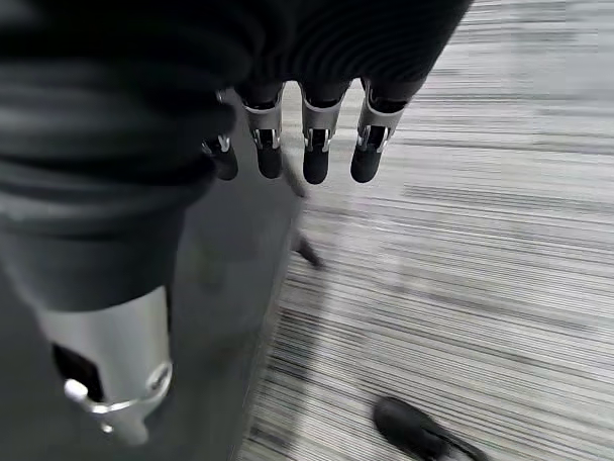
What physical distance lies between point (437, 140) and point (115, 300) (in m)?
0.743

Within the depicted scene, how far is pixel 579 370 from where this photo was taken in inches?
18.79

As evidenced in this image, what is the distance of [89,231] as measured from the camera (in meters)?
0.051

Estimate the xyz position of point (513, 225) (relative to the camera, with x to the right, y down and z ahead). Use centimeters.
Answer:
(36.5, -0.7, 58.6)

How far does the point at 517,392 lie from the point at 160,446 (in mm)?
510

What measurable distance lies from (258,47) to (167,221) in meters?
0.039

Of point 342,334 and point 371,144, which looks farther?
point 342,334

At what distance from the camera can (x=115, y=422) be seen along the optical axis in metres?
0.074

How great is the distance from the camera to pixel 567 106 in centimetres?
64.6

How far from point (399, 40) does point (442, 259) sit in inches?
22.60

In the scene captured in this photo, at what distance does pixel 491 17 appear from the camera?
0.786 meters

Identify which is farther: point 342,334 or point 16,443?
point 342,334

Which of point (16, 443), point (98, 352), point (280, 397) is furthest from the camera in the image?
point (280, 397)

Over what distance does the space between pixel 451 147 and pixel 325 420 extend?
586 mm

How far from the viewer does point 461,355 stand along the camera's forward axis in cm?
52.6

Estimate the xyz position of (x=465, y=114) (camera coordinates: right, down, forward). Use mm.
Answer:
(331, -242, 706)

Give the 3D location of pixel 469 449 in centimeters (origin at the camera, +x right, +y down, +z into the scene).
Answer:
(23.8, 32.2, 46.2)

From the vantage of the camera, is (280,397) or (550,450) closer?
(550,450)

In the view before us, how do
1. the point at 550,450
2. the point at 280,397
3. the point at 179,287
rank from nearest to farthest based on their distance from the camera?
the point at 179,287, the point at 550,450, the point at 280,397

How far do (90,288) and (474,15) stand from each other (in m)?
1.006

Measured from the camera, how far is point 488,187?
0.628m

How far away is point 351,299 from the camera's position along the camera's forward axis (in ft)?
2.011

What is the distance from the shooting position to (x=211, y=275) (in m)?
0.258
